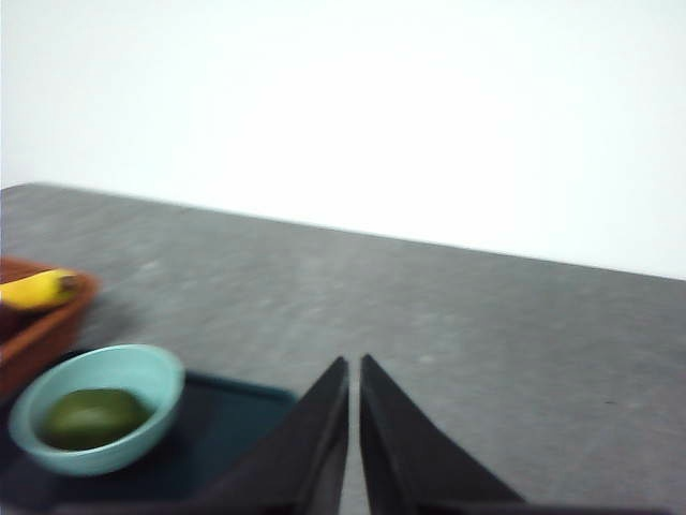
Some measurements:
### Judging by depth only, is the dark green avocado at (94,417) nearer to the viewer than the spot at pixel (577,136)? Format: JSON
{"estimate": true}

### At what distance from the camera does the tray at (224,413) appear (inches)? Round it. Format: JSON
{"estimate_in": 18}

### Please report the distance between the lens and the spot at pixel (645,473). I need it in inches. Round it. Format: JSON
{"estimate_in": 16}

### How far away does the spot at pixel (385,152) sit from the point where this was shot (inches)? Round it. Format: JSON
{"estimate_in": 28}

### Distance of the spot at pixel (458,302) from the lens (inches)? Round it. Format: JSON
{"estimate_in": 25}

